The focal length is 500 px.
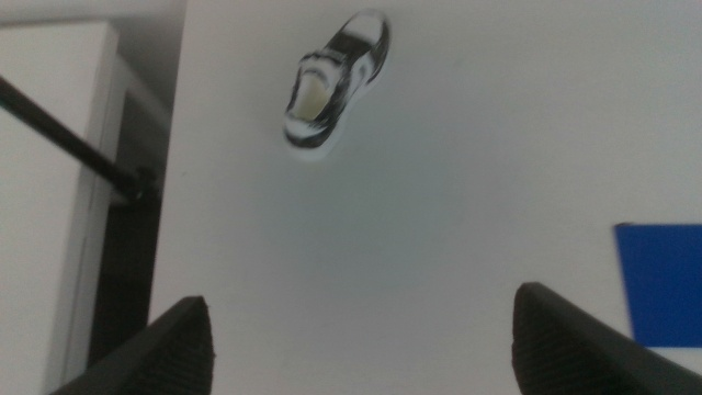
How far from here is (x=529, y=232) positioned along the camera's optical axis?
1.404 feet

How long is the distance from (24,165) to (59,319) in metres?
0.166

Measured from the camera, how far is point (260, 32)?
1.765 ft

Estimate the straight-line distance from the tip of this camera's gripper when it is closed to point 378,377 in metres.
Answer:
0.297

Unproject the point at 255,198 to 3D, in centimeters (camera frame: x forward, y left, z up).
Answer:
(46.3, 8.9, 0.0)

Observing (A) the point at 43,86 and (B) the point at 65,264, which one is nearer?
(B) the point at 65,264

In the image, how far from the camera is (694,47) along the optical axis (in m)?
0.487

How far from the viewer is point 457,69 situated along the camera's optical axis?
498mm

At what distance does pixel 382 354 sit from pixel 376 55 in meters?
0.272

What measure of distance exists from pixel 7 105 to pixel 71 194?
0.123 meters

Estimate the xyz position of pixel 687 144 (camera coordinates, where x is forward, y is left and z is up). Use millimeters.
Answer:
(449, -303, 48)

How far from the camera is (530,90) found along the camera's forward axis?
0.481 metres

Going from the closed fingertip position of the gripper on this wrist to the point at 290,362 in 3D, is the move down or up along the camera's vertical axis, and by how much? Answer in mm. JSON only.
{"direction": "down", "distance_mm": 103}

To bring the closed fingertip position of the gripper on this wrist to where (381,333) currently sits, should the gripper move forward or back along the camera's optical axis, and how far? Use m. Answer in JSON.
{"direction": "forward", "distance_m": 0.287}

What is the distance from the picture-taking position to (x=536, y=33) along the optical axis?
50.5cm

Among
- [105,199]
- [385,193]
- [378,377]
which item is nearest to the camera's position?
[378,377]

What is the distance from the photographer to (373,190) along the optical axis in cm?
45.6

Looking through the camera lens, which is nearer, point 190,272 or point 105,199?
point 190,272

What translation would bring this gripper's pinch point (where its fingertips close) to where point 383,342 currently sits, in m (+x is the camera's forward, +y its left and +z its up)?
(0.284, -0.023, -0.087)

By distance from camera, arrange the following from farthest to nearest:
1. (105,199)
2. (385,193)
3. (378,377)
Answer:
1. (105,199)
2. (385,193)
3. (378,377)

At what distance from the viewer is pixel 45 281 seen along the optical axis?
1.470 feet

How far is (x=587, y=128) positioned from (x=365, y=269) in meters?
0.242

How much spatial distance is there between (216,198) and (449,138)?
0.226 metres

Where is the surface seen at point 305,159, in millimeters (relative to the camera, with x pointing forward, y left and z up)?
(474, 43, 36)

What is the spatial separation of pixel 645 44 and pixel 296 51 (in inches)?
13.77

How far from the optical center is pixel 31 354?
0.423m

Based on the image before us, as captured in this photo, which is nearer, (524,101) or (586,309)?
(586,309)
